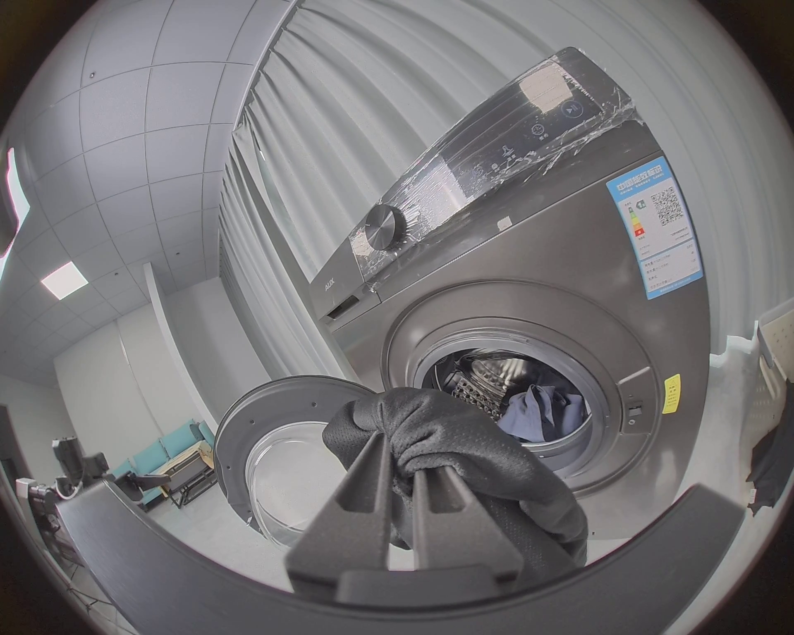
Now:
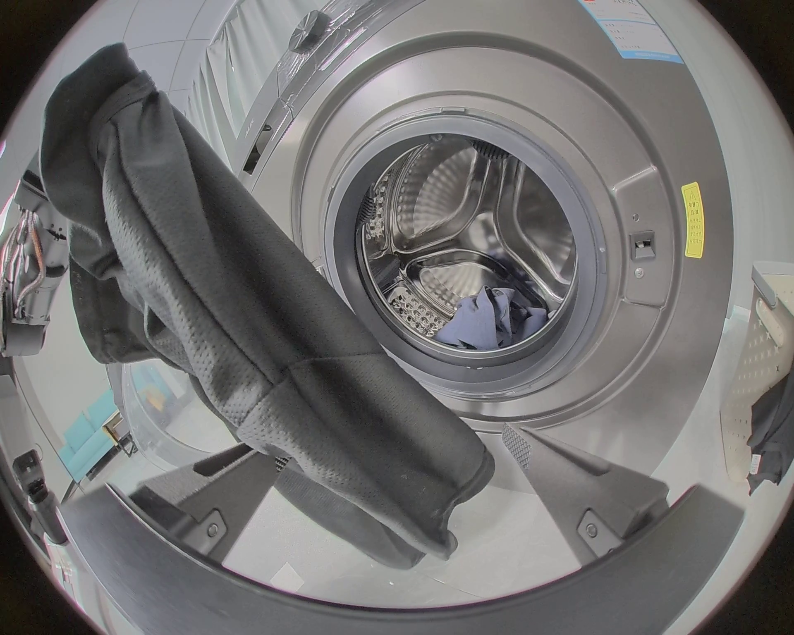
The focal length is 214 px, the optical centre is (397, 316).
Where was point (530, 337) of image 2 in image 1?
[566, 437]
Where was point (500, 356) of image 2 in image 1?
[546, 450]
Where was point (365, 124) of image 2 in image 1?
[445, 325]
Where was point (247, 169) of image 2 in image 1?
[331, 315]
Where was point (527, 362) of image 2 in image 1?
[565, 459]
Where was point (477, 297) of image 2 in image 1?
[525, 395]
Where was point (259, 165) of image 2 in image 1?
[342, 320]
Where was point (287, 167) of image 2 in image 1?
[374, 333]
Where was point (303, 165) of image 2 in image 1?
[390, 336]
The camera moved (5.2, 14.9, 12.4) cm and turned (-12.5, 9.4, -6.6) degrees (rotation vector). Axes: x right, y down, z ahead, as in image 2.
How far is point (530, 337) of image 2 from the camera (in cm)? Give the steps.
Same point in image 1: (566, 437)
Lens distortion: too large to triangulate
Depth by eye ≈ 26.6 cm
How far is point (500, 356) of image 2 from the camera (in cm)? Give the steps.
Same point in image 1: (546, 450)
Lens distortion: too large to triangulate
Depth by eye ≈ 29.1 cm
